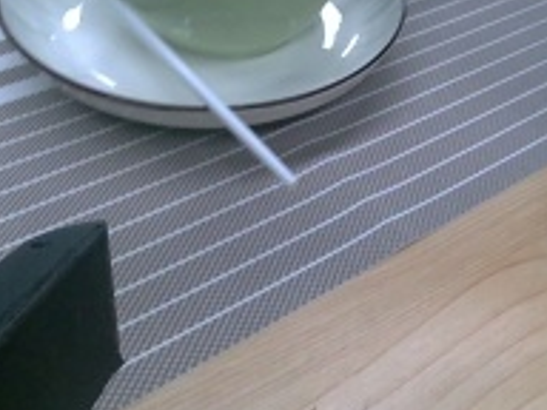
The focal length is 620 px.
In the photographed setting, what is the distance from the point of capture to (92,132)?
26.1 centimetres

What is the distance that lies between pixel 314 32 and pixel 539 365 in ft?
0.60

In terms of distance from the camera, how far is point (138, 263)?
220 mm

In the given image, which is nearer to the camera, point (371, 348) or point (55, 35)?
point (371, 348)

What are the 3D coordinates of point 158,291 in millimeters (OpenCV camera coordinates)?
(-39, 29, 212)

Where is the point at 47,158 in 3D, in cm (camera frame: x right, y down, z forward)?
(-8.9, -1.9, 25.1)

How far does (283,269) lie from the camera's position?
0.22 m

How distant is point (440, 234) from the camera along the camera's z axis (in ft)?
0.76

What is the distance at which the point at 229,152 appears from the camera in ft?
0.84

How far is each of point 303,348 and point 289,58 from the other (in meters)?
0.14

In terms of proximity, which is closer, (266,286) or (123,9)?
(266,286)

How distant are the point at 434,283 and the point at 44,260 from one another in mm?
163

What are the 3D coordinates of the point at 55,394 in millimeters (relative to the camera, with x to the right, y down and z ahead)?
(-27, 24, 78)

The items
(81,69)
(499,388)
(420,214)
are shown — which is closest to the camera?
(499,388)

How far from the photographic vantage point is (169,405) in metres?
0.19

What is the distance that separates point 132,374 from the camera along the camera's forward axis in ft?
0.63

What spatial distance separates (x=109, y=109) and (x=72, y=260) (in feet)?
0.54

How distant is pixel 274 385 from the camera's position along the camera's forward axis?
0.628 feet

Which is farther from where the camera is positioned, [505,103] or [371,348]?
[505,103]

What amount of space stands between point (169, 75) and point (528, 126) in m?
0.16

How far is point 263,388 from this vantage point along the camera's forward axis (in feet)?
0.63

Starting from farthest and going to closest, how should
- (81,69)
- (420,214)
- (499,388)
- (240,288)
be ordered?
(81,69), (420,214), (240,288), (499,388)

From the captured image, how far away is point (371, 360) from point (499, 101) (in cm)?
15.2
